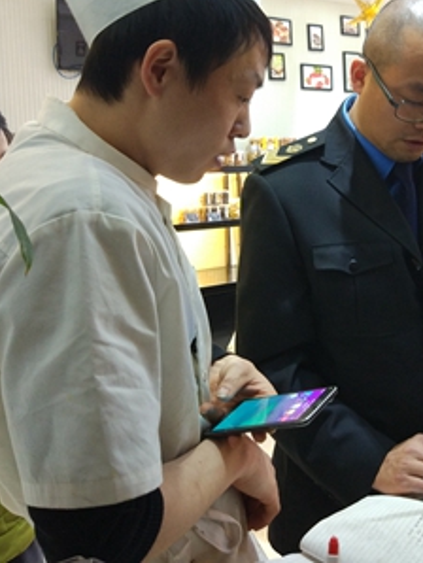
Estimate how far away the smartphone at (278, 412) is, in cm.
86.0
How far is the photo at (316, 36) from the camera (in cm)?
570.0
